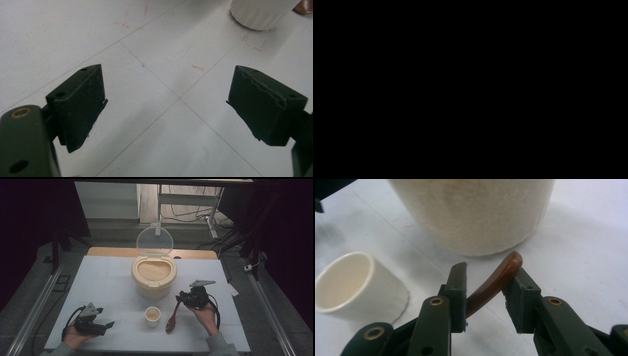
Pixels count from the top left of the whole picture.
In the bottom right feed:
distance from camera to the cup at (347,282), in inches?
6.8 in
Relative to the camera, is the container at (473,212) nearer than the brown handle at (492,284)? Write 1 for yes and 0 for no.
0
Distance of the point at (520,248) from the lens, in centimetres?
20.3 cm
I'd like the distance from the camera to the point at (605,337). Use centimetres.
6.1 cm
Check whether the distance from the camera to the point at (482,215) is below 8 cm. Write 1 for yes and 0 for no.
0
